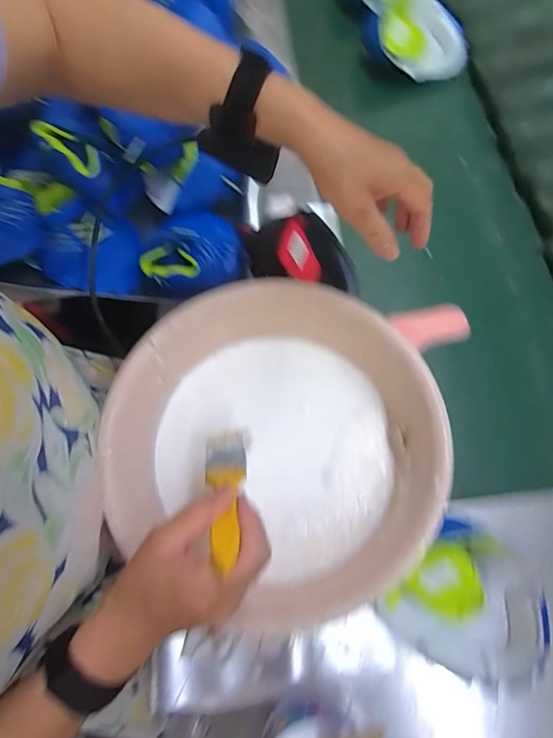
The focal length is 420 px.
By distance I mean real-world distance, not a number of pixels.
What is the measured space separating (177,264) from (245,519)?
0.322m

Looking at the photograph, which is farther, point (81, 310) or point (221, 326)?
point (81, 310)

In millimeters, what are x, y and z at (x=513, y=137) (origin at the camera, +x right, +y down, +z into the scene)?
(374, -365, 669)

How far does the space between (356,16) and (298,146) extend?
26.84 inches

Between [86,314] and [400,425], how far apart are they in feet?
1.392

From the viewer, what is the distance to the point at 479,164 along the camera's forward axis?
0.679 meters

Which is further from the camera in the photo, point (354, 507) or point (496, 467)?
point (496, 467)

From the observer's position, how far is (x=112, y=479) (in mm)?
384

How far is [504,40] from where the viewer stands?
72.1 centimetres

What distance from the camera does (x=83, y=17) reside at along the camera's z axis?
29.4 cm

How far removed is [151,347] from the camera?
41.7 cm

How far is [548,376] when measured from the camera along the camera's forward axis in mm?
569

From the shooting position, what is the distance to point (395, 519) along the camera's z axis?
0.388 m

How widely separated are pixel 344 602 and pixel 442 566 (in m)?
0.119

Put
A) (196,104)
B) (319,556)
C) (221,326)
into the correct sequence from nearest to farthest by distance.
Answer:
(196,104) < (319,556) < (221,326)

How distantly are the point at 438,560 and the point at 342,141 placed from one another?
0.374 metres

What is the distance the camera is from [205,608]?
266 millimetres

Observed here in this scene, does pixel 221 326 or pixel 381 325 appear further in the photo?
pixel 221 326

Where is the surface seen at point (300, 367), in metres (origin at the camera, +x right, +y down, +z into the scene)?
(0.027, -0.002, 0.478)

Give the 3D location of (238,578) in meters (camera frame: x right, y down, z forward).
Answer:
(-0.025, 0.137, 0.277)

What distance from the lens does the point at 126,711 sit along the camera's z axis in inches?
18.70

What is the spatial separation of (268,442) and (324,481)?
0.073 metres

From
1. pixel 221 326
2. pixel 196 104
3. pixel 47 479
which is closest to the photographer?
pixel 47 479
